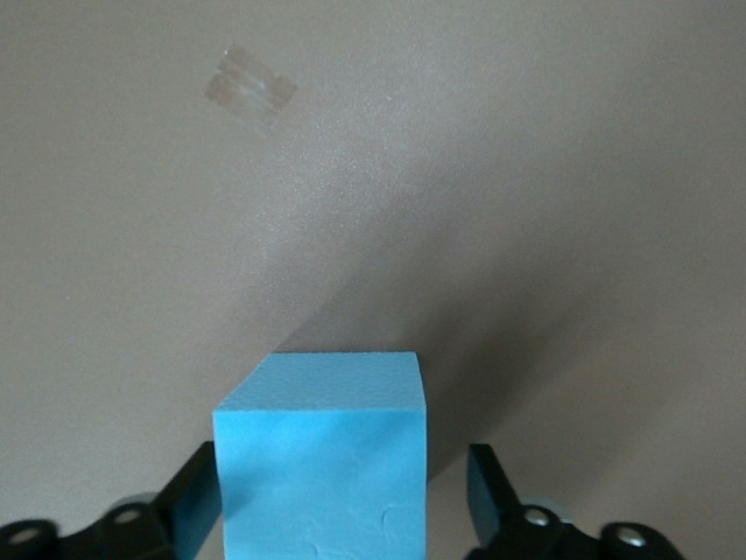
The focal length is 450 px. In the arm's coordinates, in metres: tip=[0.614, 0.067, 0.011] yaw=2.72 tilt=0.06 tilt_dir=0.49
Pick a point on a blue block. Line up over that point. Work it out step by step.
Blue block: at (322, 467)
Spot straight below the gripper: (348, 456)
Error right in the image ≈ -0.002 m
Error up in the image ≈ 0.018 m (as if seen from straight overhead; perspective puts the point's pixel below the landing spot)
Image right, in the arm's axes = (cos(yaw), sin(yaw)) = (cos(2.72), sin(2.72)) = (-0.912, 0.409)
Image up, in the arm's axes = (-sin(yaw), cos(yaw)) = (-0.409, -0.912)
Move = error right × image right + error up × image up = -0.002 × (-0.912, 0.409) + 0.018 × (-0.409, -0.912) = (-0.006, -0.017) m
Goal = tip + move = (0.614, 0.067) + (-0.006, -0.017) = (0.608, 0.050) m
Distance to move = √((-0.006)² + (-0.017)²) = 0.018 m
Lined up before moving (within 0.02 m)? 0.018 < 0.02, so yes
